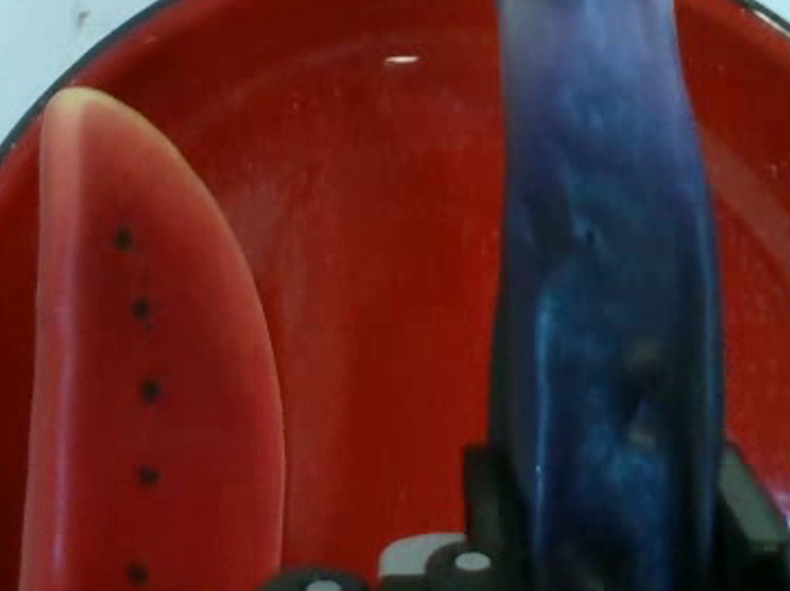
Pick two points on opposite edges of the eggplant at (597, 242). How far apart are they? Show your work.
Actual size ≈ 2.5 cm
Endpoints: (505, 246), (717, 239)
Apparent size = √((717 - 505)² + (246 - 239)²) = 212 px
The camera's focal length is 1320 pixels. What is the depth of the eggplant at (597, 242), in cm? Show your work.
Distance = focal length · actual size / apparent size = 1320 · 2.5 / 212 = 15.6 cm
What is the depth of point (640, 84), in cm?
15.9
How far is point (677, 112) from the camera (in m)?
0.161
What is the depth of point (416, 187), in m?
0.333
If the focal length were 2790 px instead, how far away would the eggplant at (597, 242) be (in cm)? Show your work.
Distance = focal length · actual size / apparent size = 2790 · 2.5 / 212 = 32.9 cm
